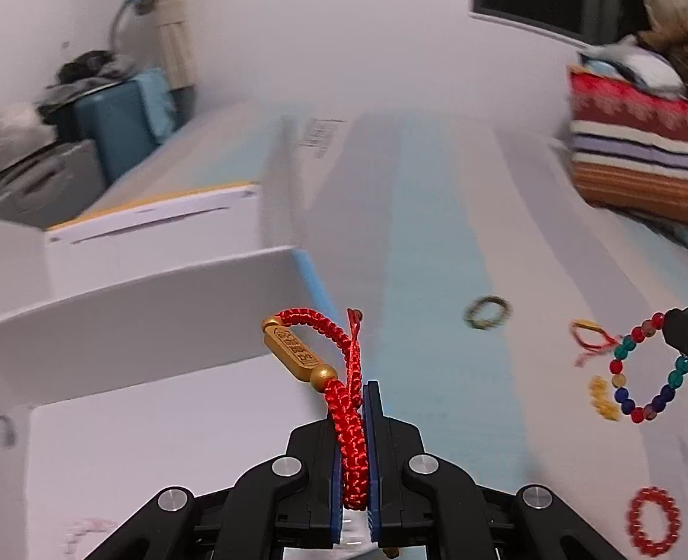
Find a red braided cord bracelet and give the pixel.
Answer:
(349, 419)

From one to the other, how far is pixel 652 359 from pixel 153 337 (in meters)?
0.582

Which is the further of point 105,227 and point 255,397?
point 105,227

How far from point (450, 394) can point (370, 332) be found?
11.1 cm

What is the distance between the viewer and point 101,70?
781 mm

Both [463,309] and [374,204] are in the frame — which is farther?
[374,204]

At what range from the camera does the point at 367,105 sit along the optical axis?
1141 millimetres

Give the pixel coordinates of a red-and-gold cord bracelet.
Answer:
[589, 335]

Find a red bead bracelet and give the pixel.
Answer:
[652, 520]

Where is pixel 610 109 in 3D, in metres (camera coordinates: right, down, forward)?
(0.680, -0.461, 0.677)

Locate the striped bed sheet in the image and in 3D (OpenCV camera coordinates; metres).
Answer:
(444, 216), at (0.179, -0.115, 0.627)

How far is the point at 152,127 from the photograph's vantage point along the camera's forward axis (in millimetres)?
983

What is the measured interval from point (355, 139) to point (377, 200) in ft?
1.215

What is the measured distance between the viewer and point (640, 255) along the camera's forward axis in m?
0.571

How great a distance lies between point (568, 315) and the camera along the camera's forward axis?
0.413 metres

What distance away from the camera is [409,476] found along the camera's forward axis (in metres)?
0.070

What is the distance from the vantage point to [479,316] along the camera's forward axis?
0.411m

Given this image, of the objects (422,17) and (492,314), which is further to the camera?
(422,17)

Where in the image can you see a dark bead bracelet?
(486,314)

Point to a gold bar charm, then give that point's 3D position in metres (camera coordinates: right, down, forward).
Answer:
[293,353], at (-0.016, 0.023, 0.113)

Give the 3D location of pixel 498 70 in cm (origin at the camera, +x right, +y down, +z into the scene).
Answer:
(50.8, -71.6, 100.1)

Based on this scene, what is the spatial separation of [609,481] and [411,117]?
44.77 inches

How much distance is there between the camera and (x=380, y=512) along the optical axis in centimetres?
6.2
